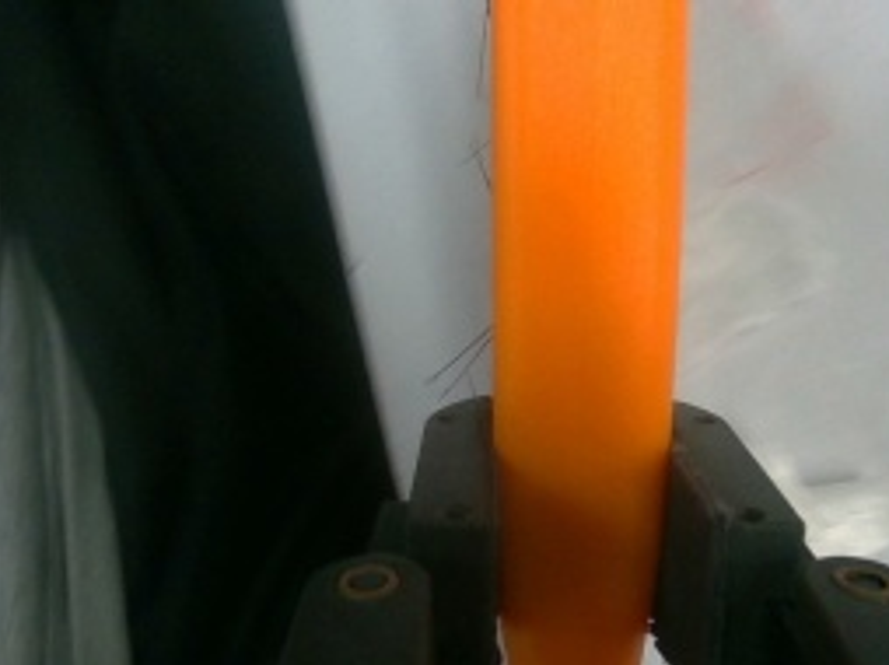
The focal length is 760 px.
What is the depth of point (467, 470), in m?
0.088
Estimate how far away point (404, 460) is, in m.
0.187
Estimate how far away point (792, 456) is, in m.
0.169
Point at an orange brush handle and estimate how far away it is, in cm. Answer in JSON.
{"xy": [589, 54], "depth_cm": 7.8}
